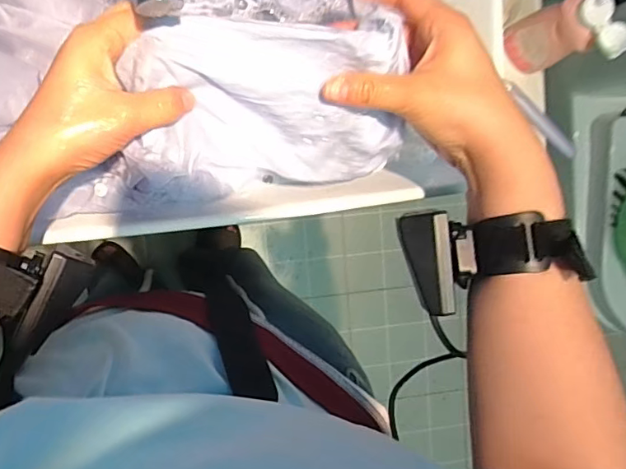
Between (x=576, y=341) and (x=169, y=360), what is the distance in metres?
0.24

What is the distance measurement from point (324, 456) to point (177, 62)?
0.23 meters

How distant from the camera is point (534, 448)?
303 mm

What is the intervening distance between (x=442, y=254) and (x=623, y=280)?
0.75 m

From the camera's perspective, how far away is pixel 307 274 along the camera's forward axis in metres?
1.34

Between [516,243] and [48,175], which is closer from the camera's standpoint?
[48,175]

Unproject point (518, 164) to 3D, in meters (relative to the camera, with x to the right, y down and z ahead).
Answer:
(0.118, -0.041, 0.331)

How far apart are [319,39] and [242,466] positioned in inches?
9.96

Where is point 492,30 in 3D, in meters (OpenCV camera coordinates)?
(0.135, -0.158, 0.439)

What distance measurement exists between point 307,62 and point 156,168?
12.7 centimetres

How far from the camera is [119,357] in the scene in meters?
0.31

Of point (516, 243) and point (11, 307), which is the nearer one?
point (11, 307)

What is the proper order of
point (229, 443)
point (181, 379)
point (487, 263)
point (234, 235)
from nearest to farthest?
point (229, 443) < point (181, 379) < point (487, 263) < point (234, 235)

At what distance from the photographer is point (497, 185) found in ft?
1.10

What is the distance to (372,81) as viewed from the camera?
33.5 cm

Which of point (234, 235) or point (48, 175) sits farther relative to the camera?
point (234, 235)

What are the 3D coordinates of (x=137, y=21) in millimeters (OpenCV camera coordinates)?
(-105, -127, 299)

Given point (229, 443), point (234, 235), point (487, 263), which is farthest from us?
point (234, 235)

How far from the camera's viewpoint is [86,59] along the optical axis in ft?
0.91

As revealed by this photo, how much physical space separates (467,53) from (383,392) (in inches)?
48.86

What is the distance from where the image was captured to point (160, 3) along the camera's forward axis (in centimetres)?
26.2

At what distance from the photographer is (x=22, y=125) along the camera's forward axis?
26.7 cm

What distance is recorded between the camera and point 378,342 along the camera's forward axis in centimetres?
136.0
